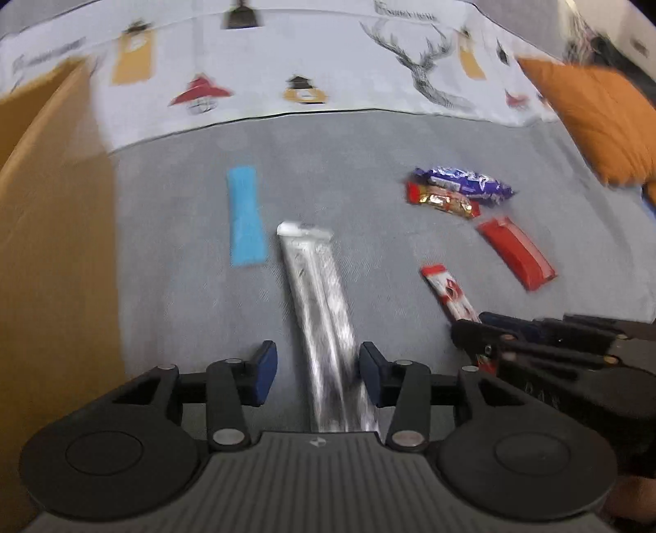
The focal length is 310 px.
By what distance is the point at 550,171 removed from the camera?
36.8 cm

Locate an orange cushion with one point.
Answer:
(595, 123)

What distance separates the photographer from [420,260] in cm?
22.4

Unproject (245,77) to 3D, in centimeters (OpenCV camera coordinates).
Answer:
(-10.2, -26.8, 33.9)

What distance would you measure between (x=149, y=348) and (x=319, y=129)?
0.277m

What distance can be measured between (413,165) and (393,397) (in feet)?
0.872

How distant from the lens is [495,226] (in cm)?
25.3

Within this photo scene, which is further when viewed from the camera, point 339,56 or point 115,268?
point 339,56

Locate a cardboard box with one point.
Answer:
(53, 230)

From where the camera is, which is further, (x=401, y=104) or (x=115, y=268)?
(x=401, y=104)

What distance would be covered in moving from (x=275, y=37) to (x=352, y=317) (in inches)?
16.55

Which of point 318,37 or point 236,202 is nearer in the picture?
point 236,202

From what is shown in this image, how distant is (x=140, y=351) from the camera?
0.520 feet

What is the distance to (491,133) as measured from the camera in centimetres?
39.6

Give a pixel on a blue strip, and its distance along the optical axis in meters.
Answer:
(246, 217), 0.227 meters

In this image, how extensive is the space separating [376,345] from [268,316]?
0.068 meters

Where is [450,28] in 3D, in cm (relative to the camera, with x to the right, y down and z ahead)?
(25.2, -48.7, 41.0)

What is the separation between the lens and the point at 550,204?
0.307 metres

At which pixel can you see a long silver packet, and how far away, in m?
(320, 312), 0.181 m

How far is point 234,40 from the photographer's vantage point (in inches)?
13.02

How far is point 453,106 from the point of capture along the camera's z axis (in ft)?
1.392
